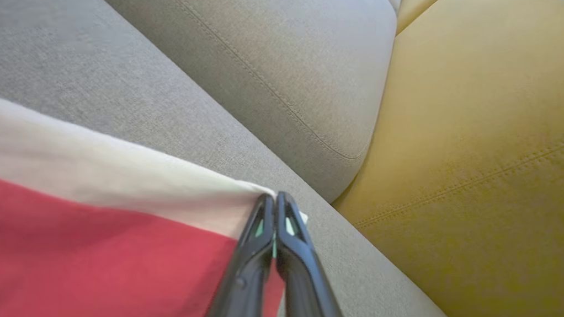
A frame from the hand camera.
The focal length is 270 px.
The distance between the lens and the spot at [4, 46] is 6 inches.
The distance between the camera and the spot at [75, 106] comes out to 6 inches.
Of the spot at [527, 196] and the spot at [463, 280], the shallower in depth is the spot at [527, 196].
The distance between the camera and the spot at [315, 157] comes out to 15 inches.
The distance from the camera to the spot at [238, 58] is 15 inches.
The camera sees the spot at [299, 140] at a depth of 15 inches.
